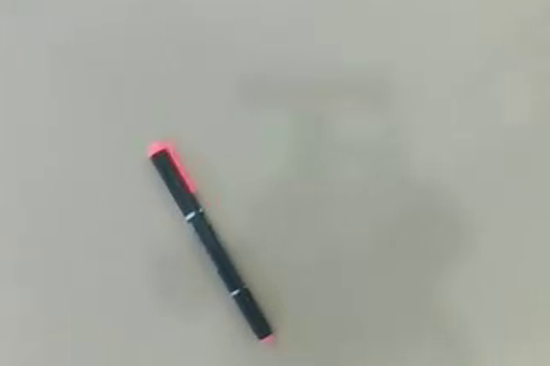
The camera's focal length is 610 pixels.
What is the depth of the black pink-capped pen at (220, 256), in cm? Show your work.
Physical span: about 13.7 cm
Opposite edges: (155, 142), (268, 341)
Apparent span = sqrt((268 - 155)^2 + (341 - 142)^2) = 229 px
Depth = focal length * physical span / apparent span = 610 * 13.7 / 229 = 36.5 cm
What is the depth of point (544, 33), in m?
0.31
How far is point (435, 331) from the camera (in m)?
0.35
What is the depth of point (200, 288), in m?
0.38
